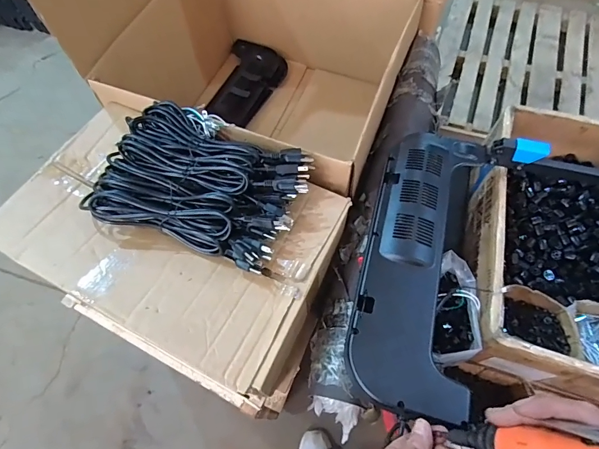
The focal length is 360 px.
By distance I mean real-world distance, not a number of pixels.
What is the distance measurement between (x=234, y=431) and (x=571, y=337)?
1.05 m

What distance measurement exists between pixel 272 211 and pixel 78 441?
4.058 feet

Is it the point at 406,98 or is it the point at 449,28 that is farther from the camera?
the point at 449,28

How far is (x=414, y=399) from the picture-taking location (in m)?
0.48

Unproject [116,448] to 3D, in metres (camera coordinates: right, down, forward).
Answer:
(-0.626, 0.764, 1.220)

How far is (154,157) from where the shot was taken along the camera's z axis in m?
0.59

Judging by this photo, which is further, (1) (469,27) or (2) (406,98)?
(1) (469,27)

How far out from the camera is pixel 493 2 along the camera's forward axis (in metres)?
2.20

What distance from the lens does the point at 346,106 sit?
108.5 cm

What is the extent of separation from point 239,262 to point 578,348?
61.3 cm

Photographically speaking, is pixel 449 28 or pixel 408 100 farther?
pixel 449 28

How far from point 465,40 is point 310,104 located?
1.55 m

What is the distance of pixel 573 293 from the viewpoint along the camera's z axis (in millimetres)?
735

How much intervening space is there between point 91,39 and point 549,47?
7.693 ft

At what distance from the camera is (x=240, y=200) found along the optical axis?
59.8 centimetres

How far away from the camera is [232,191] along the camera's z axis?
1.913 ft

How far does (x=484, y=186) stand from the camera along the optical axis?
0.76 m

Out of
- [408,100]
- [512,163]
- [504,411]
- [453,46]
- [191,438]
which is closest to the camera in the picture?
[504,411]

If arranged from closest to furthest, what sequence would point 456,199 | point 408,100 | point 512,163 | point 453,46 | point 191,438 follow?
point 512,163 < point 408,100 < point 456,199 < point 191,438 < point 453,46

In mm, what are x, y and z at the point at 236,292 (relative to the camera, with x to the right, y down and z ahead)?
(-99, 106, 564)

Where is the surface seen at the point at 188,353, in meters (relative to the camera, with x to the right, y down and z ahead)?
(-0.157, 0.181, 0.505)

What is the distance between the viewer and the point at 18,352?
1.26 meters

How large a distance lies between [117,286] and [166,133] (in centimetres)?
26.3
